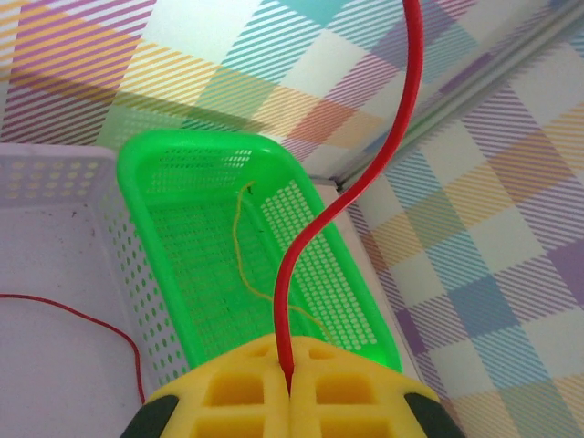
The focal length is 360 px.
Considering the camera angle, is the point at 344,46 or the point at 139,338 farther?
the point at 344,46

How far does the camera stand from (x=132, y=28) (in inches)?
12.34

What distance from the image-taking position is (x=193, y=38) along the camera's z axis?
1.133 ft

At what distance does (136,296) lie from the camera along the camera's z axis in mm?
342

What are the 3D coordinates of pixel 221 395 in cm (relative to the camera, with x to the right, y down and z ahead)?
(-1.3, 3.5, 7.2)

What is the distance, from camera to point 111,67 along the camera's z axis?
0.34m

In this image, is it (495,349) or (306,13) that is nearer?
(306,13)

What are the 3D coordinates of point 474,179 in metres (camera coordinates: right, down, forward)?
(0.328, -0.071, 0.622)

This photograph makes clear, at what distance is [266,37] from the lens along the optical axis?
0.38 metres

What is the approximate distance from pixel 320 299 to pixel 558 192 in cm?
39.9

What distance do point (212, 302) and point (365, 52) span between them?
364 millimetres

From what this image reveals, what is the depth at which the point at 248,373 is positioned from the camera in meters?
0.07

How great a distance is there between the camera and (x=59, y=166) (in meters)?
0.32

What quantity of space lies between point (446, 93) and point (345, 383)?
2.152ft

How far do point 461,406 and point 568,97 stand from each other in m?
0.54

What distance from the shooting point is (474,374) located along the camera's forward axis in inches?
24.73

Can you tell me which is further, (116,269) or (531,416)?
(531,416)
